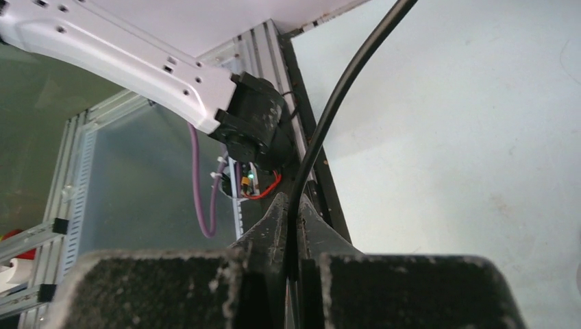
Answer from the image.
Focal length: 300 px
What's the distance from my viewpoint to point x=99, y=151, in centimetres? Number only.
64
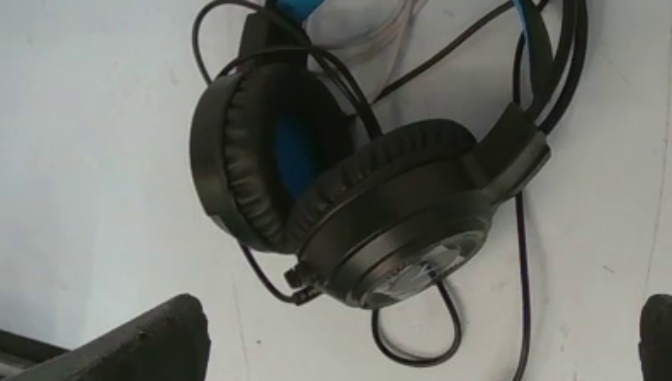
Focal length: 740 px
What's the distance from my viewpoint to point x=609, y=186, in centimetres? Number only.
35
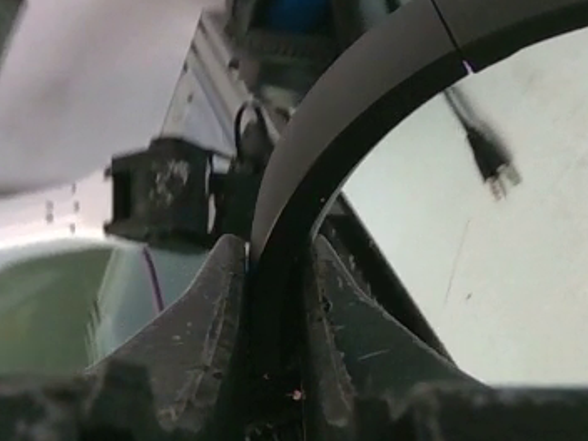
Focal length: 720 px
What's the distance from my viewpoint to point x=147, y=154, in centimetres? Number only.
55
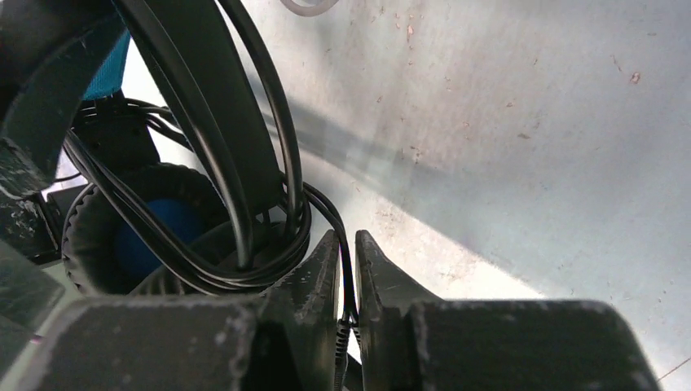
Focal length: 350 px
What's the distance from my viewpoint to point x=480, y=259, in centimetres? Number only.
14
